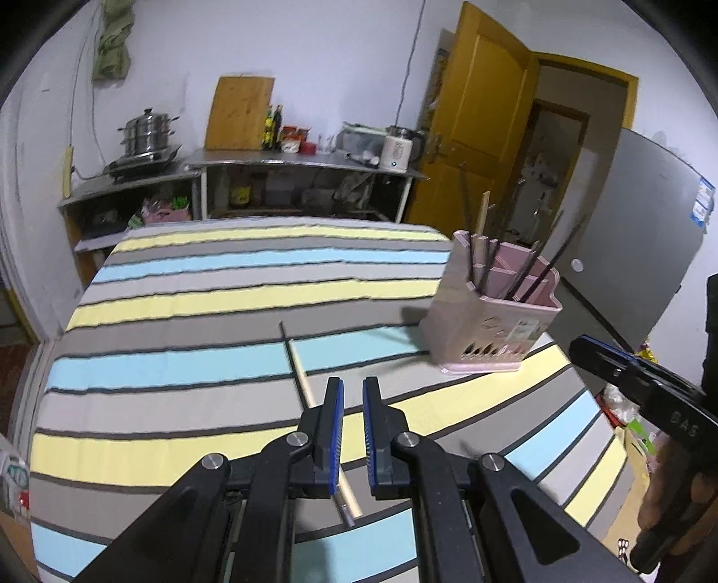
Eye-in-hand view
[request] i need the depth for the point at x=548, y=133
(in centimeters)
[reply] 228 centimeters.
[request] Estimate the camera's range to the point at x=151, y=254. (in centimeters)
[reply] 38 centimeters.
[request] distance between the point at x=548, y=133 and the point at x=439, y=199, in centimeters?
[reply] 257 centimeters.
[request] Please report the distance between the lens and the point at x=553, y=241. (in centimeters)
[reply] 237 centimeters.
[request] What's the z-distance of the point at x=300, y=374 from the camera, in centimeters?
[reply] 27 centimeters.
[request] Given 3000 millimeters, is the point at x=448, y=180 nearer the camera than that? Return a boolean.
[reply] True
